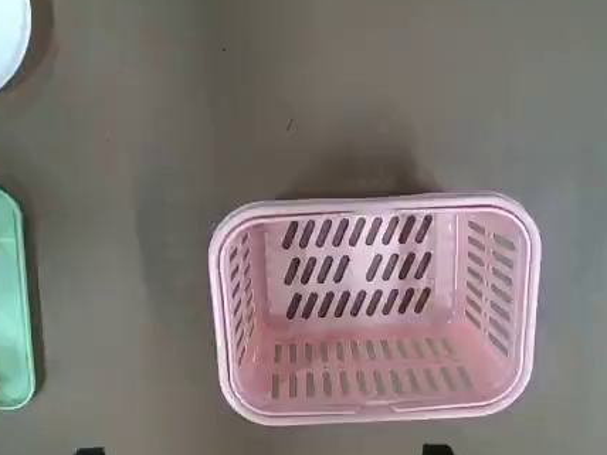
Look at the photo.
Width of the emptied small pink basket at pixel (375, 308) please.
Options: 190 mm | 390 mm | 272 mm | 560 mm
272 mm
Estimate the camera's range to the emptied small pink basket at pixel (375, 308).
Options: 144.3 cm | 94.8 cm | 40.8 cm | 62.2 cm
62.2 cm
